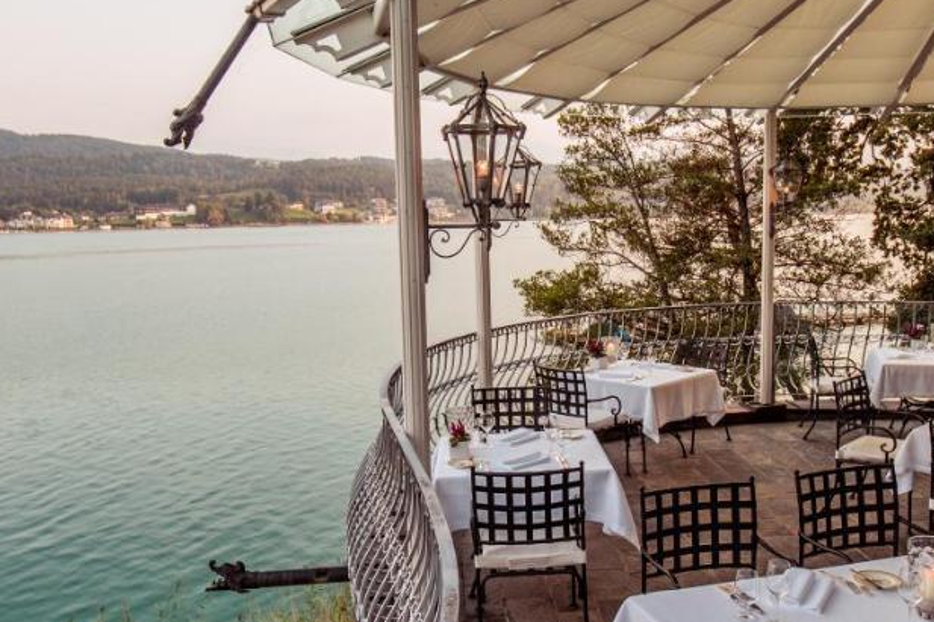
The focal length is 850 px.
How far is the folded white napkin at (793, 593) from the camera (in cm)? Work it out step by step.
Opposite edges: (740, 586), (835, 592)
Actual size ≈ 40.2 cm
Apparent size = √((835 - 740)² + (592 - 586)²) = 95 px
Depth = focal length · actual size / apparent size = 850 · 40.2 / 95 = 359.7 cm
